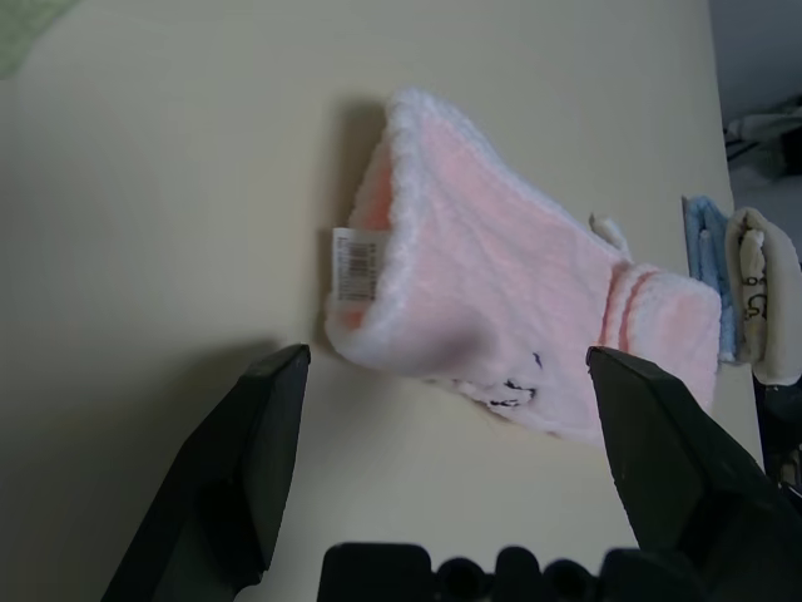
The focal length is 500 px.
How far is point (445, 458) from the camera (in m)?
0.187
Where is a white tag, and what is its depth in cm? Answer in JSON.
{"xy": [357, 250], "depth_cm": 14.1}
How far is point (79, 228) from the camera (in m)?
0.107
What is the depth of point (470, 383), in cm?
17.2
